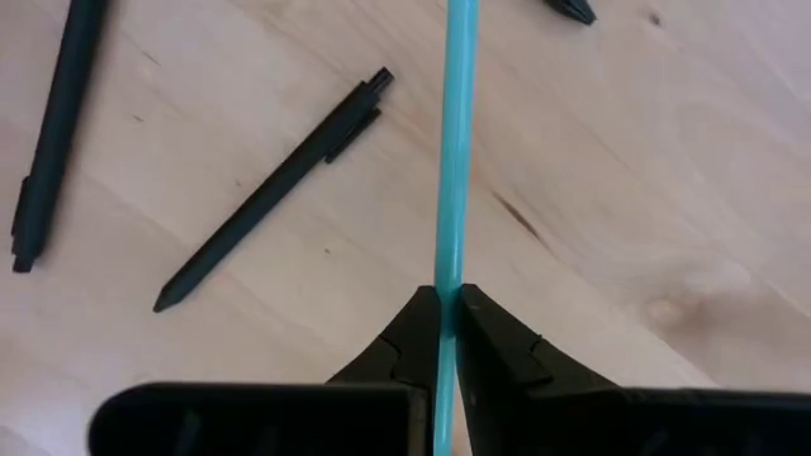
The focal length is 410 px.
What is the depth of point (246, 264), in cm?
18.4
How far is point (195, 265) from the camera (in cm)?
18.0
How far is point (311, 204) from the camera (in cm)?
17.7
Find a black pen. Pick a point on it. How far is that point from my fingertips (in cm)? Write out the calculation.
Where the fingertips would meet: at (447, 303), depth ≈ 11.0 cm
Black pen: at (356, 113), depth ≈ 16.2 cm
Forward = object depth - fingertip depth = 16.2 - 11.0 = 5.2 cm
Right of the fingertips ≈ -3.1 cm
Down from the fingertips ≈ -6.6 cm
Straight-line distance = √(forward² + right² + down²) = √(5.2² + (-3.1)² + (-6.6)²) = 9.0 cm
